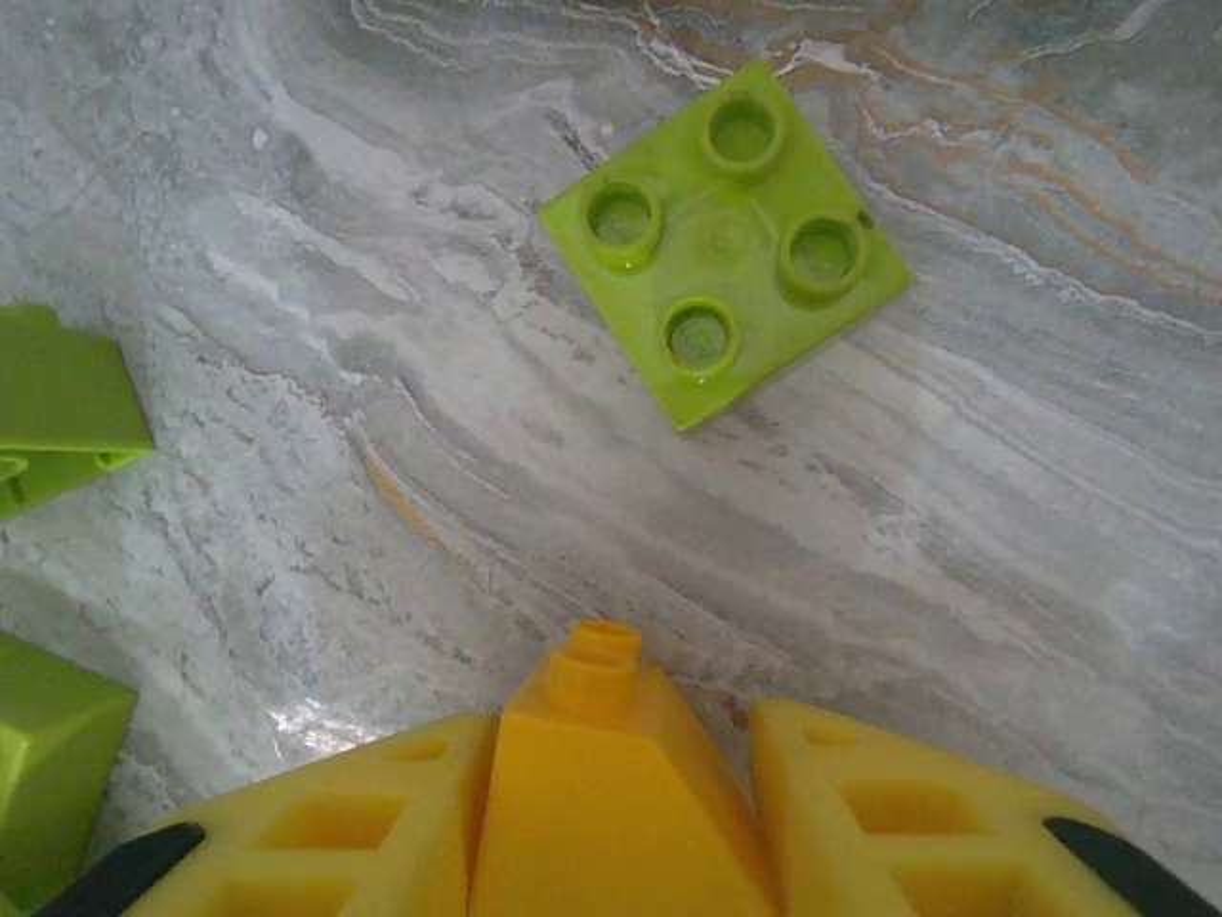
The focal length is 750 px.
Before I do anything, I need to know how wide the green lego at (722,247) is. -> Approx. 3 centimetres.
